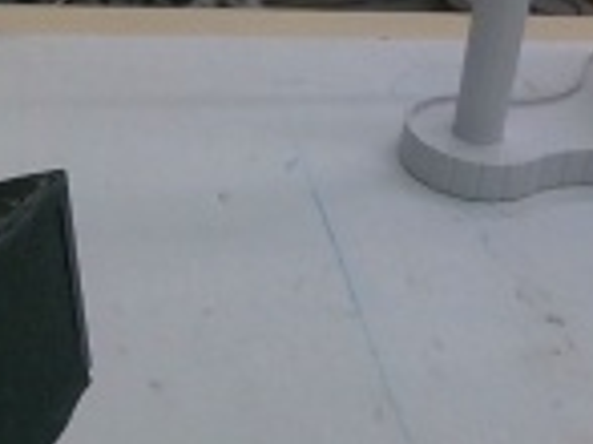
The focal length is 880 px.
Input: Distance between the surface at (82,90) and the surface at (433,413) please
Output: 8.3 in
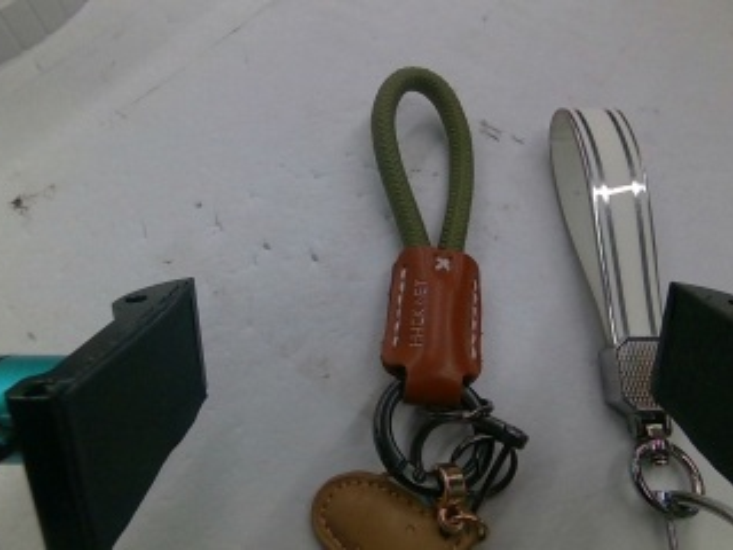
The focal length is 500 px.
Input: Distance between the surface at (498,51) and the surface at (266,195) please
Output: 4.0 in
